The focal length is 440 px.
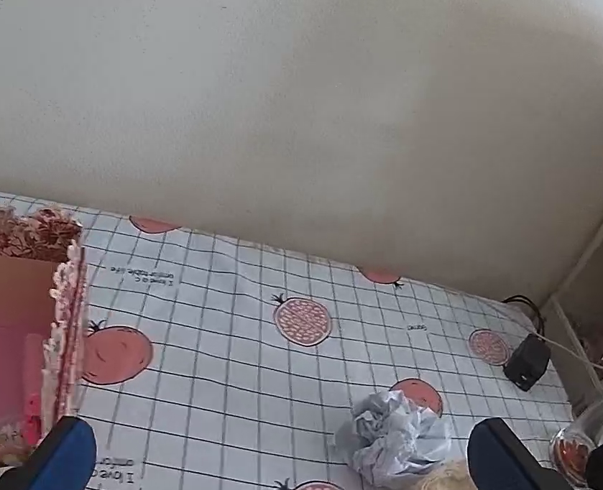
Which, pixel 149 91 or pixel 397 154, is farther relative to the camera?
pixel 397 154

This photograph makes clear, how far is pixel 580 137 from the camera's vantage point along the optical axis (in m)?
0.538

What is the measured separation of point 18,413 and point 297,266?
1.157ft

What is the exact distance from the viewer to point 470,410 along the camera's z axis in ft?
1.406

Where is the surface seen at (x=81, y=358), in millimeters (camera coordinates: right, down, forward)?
(-171, 85, 304)

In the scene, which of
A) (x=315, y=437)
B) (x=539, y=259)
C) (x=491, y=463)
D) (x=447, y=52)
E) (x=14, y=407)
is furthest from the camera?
(x=539, y=259)

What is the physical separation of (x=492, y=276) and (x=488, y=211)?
0.424 feet

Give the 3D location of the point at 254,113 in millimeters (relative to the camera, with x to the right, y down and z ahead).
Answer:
(-55, -158, 513)

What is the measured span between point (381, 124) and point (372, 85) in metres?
0.053

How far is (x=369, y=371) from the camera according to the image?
43.2 centimetres

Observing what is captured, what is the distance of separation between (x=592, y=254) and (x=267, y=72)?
1.917 feet

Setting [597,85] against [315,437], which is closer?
[315,437]

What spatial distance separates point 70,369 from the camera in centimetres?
24.4

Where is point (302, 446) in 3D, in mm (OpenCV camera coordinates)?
(2, 165, 337)

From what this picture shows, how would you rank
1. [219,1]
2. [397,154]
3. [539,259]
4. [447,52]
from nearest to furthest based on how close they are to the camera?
[219,1] → [447,52] → [397,154] → [539,259]

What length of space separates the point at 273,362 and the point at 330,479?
0.409ft

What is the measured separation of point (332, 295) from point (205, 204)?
20.9cm

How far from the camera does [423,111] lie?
0.522 m

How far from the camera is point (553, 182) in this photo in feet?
1.903

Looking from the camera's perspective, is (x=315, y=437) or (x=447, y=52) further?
(x=447, y=52)

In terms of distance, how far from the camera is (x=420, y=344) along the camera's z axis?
1.613 ft

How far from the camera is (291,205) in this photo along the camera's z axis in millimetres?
587

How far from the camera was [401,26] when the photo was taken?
0.460 meters
